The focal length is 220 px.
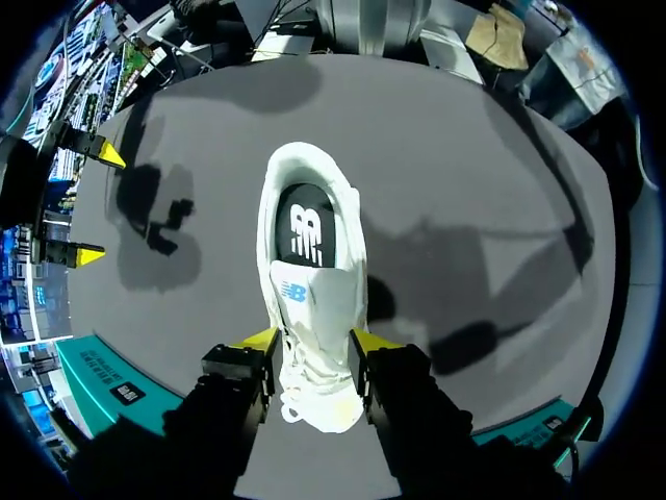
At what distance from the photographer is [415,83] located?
0.252 m

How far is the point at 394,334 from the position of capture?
0.767 ft

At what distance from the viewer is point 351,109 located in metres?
0.258

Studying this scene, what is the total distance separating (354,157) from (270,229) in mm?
149

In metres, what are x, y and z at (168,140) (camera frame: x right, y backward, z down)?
(-0.286, -0.287, -0.198)

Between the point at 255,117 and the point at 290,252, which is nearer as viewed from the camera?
the point at 290,252

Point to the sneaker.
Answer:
(312, 270)

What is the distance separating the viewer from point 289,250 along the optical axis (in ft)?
0.687

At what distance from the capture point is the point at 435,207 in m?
0.239

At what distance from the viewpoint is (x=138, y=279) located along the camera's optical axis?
0.274 m

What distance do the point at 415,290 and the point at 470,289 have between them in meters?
0.078

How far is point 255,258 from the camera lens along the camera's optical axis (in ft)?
0.836

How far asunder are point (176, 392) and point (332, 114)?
50.6 centimetres

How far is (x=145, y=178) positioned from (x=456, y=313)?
535 millimetres

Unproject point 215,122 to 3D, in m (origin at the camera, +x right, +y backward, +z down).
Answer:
(-0.175, -0.278, -0.202)

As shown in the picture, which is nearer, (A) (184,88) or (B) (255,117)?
(B) (255,117)

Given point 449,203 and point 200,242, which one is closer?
point 449,203

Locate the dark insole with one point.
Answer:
(304,224)

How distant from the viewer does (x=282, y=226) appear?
8.13 inches
